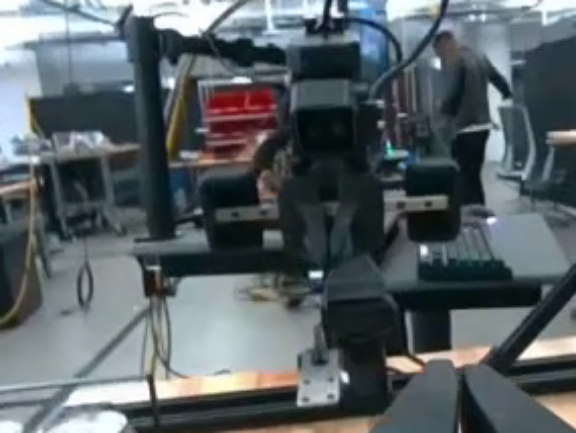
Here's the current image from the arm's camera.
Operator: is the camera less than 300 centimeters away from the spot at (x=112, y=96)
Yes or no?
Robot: no
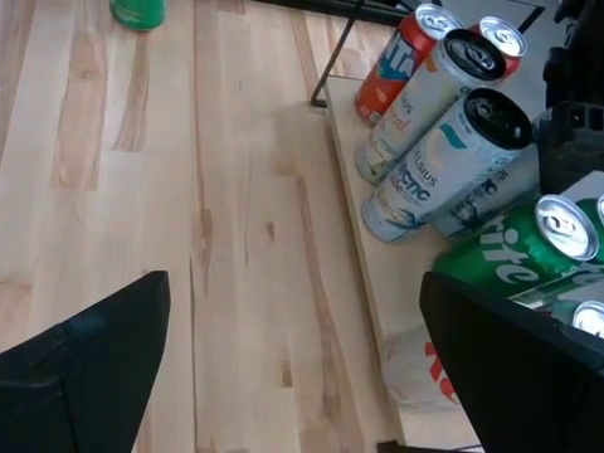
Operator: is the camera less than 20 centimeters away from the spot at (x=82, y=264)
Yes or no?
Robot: no
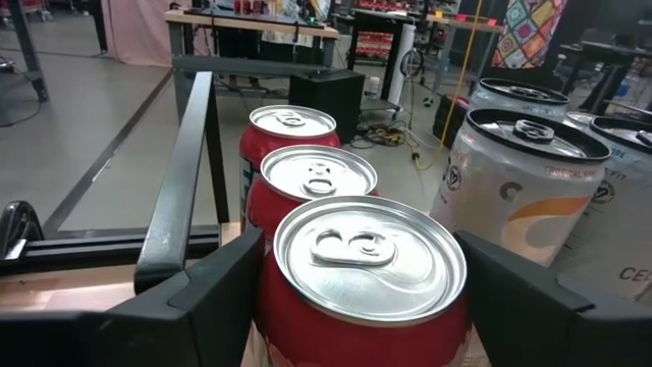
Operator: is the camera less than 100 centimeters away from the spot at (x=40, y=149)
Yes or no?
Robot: no
